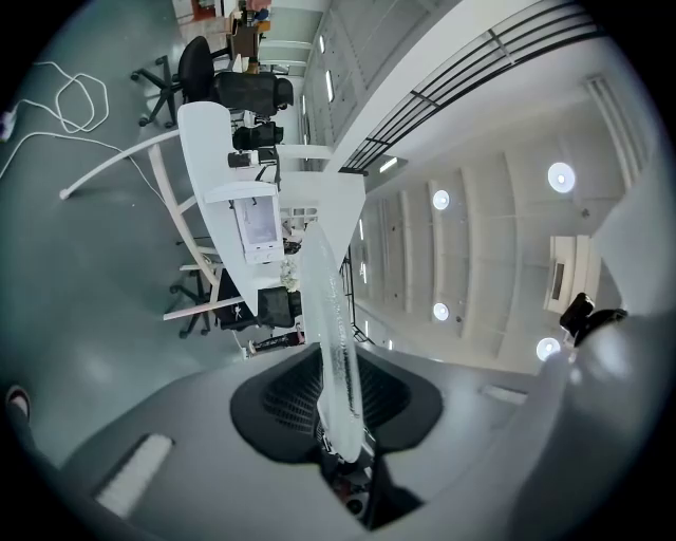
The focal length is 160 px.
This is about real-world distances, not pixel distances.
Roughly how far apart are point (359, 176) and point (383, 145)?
114.0cm

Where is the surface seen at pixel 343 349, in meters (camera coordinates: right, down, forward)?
(0.006, 0.054, 0.100)

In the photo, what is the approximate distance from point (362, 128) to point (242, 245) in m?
2.829

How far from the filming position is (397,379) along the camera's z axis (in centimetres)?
6.7

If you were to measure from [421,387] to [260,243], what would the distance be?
101.2 centimetres

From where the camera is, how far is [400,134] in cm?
250.4

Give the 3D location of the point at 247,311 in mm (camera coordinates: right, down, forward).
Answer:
(-814, 399, 1384)

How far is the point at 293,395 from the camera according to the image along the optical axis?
0.255 feet

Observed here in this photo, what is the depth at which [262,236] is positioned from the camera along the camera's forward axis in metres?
0.922

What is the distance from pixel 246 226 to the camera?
2.836 ft

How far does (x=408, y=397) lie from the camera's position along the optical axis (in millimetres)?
57

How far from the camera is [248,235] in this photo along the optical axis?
0.884 m

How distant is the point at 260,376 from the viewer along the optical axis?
6.8 cm

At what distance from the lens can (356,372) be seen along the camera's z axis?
95mm

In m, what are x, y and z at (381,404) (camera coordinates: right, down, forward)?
(0.027, 0.078, 0.074)

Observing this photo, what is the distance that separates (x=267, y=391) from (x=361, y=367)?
57mm
